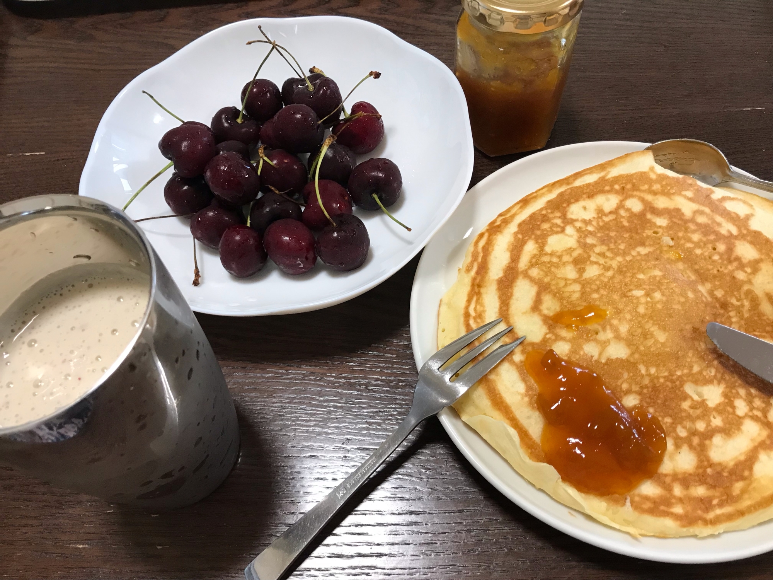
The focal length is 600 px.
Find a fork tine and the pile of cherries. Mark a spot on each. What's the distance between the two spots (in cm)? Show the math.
Fork tine: pixel (460, 343), depth ≈ 24.9 cm
Pile of cherries: pixel (276, 180), depth ≈ 28.8 cm
Offset in the image plane ≈ 11.1 cm
Depth offset = 28.8 − 24.9 = 3.9 cm
Total distance = √(offset in the image plane² + depth offset²) = √(11.1² + 3.9²) = 11.8 cm
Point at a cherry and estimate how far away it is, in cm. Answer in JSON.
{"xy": [315, 96], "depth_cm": 30.1}
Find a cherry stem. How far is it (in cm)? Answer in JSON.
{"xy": [317, 175], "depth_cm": 27.7}
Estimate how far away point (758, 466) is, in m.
0.229
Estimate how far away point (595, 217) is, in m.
0.281
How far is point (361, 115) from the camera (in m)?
0.300
